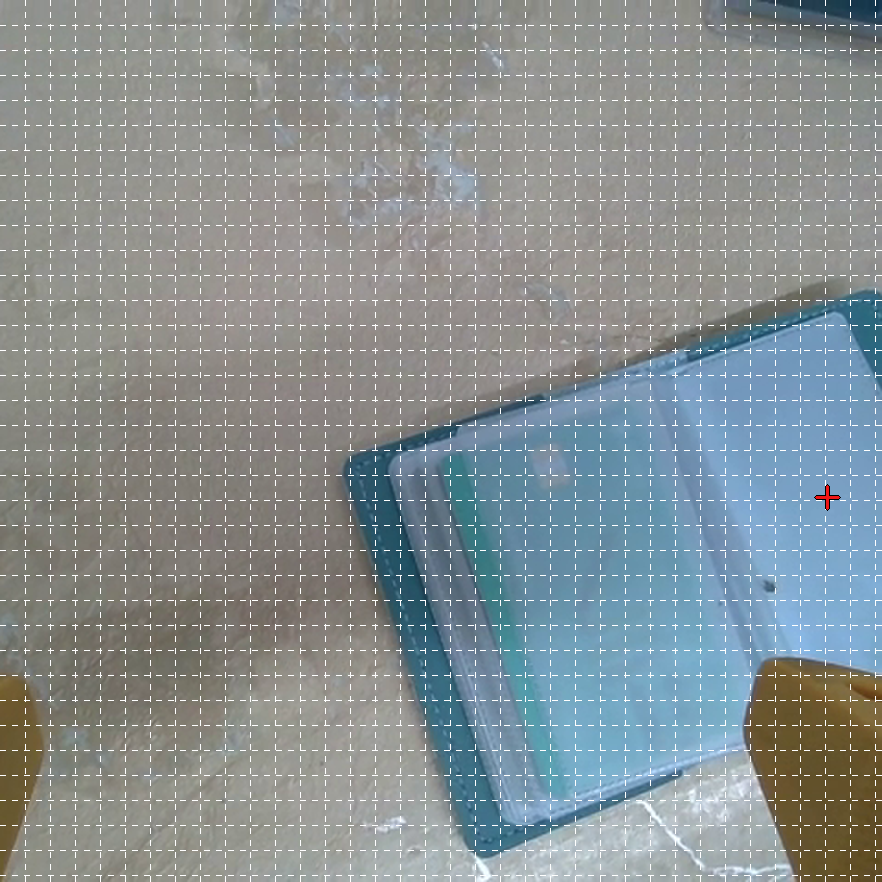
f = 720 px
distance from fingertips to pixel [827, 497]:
15.4 centimetres
